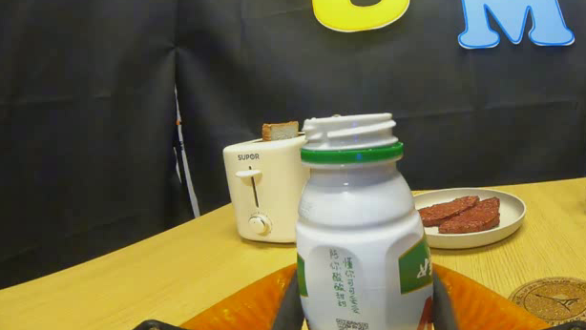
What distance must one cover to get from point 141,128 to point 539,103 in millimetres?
1049

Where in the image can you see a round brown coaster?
(559,301)

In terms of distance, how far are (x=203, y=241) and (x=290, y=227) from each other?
6.41 inches

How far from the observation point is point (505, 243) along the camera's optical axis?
0.947ft

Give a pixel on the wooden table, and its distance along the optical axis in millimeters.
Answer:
(134, 285), 329 millimeters

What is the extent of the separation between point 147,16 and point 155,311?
896mm

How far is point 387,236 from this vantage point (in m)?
0.095

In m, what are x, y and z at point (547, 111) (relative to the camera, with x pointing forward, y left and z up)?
(0.526, -0.566, 0.136)

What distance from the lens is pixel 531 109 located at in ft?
1.782

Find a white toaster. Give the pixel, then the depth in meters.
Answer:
(262,185), 0.415 meters

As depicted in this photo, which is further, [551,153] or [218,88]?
[218,88]

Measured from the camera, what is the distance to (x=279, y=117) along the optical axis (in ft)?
2.650

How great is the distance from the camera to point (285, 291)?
119 mm

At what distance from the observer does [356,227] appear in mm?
97

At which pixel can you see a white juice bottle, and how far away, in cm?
(363, 276), 9.6 cm

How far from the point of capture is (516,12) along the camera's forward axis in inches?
19.83

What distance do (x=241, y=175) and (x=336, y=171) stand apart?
32.1 cm

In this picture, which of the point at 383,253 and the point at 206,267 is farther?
the point at 206,267

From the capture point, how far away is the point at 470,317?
81mm

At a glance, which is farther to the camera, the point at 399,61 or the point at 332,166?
the point at 399,61

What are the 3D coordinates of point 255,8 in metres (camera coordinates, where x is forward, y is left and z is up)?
(0.777, 0.133, 0.494)
